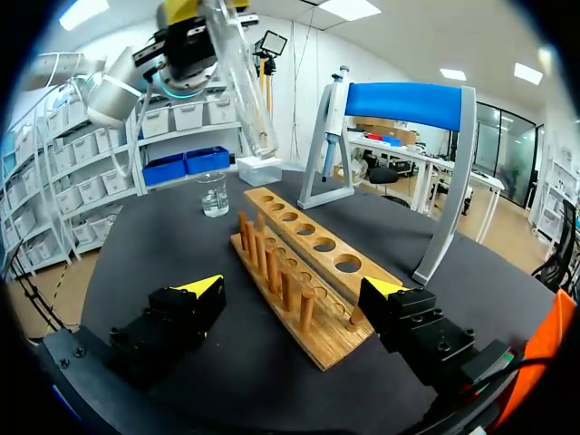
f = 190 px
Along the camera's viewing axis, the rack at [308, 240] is 0.17 meters out.
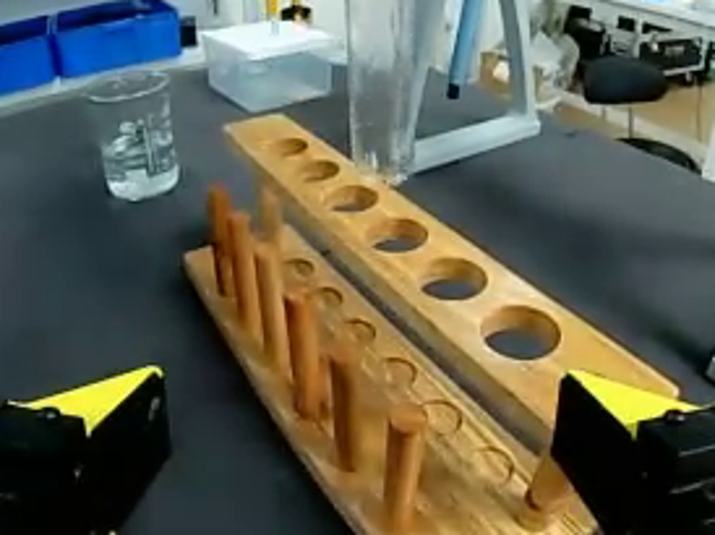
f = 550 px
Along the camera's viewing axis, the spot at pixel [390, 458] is 0.15 meters out.
